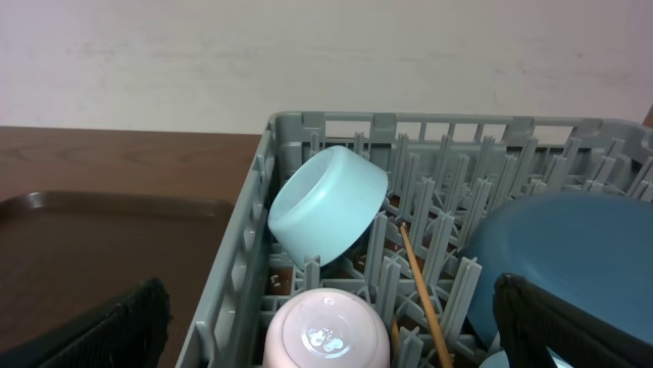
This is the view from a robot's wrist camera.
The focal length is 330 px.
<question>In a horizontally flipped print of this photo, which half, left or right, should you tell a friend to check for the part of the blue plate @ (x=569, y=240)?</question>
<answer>Left</answer>
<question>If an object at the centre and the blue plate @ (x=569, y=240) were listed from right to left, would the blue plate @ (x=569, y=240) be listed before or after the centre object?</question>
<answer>Before</answer>
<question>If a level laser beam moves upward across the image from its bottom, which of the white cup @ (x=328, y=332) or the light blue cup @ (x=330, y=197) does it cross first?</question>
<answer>The white cup</answer>
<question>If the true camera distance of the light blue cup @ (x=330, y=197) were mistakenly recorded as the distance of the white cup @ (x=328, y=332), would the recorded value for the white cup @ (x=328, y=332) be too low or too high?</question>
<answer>Too high</answer>
